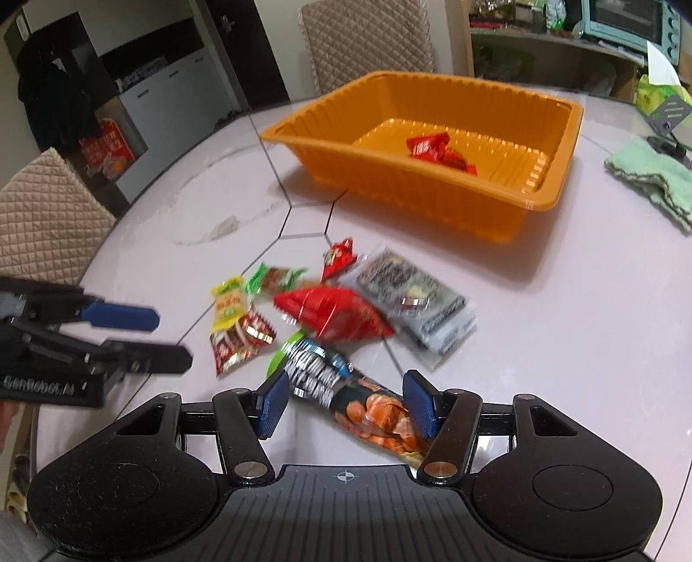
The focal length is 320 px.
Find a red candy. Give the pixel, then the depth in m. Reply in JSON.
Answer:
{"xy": [428, 147], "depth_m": 0.265}

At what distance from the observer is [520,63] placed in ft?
2.946

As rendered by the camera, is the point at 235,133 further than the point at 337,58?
No

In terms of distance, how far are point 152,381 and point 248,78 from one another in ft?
10.661

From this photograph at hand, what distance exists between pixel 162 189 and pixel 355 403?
0.477 m

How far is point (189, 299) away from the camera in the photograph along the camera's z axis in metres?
0.273

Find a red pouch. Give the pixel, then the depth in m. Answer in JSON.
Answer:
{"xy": [333, 316], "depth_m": 0.177}

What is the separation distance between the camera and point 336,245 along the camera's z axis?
0.238 metres

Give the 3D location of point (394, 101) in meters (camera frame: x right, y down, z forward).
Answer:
(0.064, -0.262, 0.367)

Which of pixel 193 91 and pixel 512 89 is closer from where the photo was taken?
pixel 512 89

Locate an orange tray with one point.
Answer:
[329, 143]

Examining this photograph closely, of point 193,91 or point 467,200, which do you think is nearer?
point 467,200

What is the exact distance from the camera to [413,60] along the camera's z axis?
2.794ft

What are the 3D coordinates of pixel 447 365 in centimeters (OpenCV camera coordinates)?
(6.1, 4.0, 18.6)

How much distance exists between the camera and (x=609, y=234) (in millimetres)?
208

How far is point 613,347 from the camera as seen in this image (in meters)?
0.159

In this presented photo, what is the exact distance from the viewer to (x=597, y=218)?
0.221m

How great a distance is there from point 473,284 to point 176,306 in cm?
25.4

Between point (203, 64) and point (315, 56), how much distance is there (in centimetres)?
209.9

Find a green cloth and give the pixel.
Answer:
[653,177]

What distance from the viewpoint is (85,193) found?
0.712m
